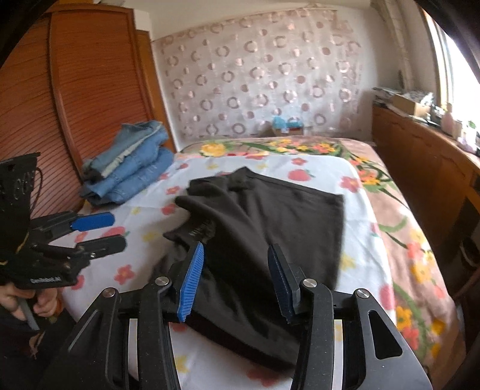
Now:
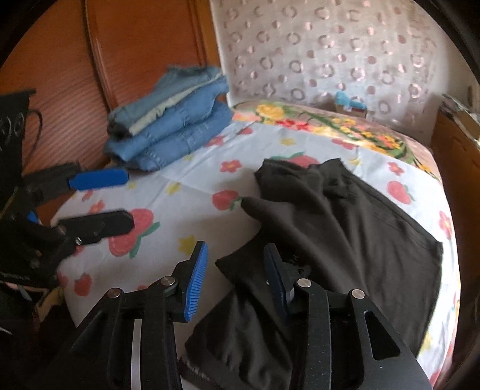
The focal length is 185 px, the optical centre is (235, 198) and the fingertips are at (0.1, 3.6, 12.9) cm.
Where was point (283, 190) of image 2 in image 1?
[200, 191]
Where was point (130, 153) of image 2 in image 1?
[104, 191]
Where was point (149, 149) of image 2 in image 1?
[117, 187]
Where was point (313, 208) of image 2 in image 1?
[218, 196]
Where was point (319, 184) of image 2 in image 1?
[224, 183]
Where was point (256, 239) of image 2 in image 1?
[189, 221]
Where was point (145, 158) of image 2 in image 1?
[115, 193]
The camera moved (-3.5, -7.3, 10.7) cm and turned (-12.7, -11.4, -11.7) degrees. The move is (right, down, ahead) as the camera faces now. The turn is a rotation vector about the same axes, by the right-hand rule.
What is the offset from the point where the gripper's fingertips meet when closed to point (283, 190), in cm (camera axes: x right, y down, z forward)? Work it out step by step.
In image 1: (200, 191)
Lens distortion: small
Corrected for the turn = (200, 191) rotated by (12.7, 11.4, 11.7) degrees = (243, 146)
Disparity in y = 146 - 190 = -44 px
Pixels from centre = 146 - 198 = -52 px
Depth = (focal length * move down - pixels from centre * move ahead) / disparity = (185 * (-7.3) - (-52) * 10.7) / (-44) = (-1350.5 - (-556.4)) / (-44) = -794.1 / (-44) = 18.0 cm
Right of the camera ≈ 4.8 cm
Down from the camera ≈ -0.9 cm
Offset = (right, down, depth) - fingertips = (4.8, -0.9, 18.0) - (0.1, 3.6, 12.9) = (4.7, -4.5, 5.1) cm
Would closing now pinch that exact spot? no
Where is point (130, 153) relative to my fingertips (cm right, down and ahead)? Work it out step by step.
In image 1: (104, 191)
Lens distortion: too large to triangulate
Depth ≈ 25.0 cm
Right of the camera ≈ -16.4 cm
Down from the camera ≈ -7.1 cm
Offset = (right, down, depth) - fingertips = (-16.4, -7.1, 25.0) - (0.1, 3.6, 12.9) = (-16.5, -10.7, 12.1) cm
Would closing now pinch that exact spot? no
